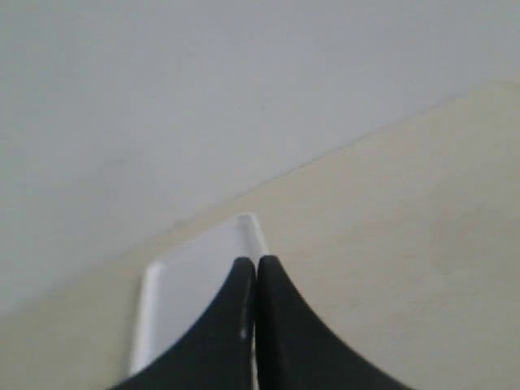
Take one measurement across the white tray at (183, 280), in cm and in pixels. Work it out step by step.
Actual span ≈ 22.1 cm
Opposite edges: (135, 329), (254, 214)
Span in pixels = √((254 − 135)² + (329 − 214)²) = 165 px
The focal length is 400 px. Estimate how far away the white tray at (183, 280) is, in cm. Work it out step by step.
Distance = focal length × actual span / span in pixels = 400 × 22.1 / 165 = 53.6 cm
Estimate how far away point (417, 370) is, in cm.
30.0
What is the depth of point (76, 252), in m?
0.73
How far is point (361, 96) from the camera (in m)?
0.65
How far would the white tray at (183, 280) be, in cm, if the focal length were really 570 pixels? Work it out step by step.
Distance = focal length × actual span / span in pixels = 570 × 22.1 / 165 = 76.3 cm
